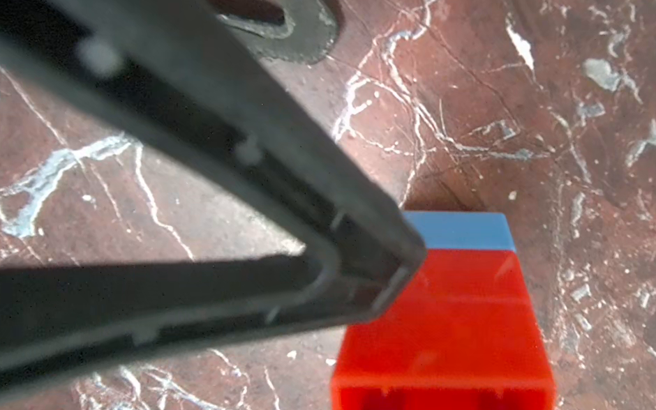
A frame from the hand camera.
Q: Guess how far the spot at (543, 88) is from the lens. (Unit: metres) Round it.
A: approximately 0.14 meters
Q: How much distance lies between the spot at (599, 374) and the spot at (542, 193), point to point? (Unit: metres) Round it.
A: approximately 0.08 meters
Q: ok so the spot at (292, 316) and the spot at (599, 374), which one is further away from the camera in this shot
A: the spot at (599, 374)
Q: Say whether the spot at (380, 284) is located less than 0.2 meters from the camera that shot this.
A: yep
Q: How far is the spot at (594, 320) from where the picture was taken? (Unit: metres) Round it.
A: approximately 0.16 meters
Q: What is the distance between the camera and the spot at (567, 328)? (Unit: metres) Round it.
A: approximately 0.17 meters
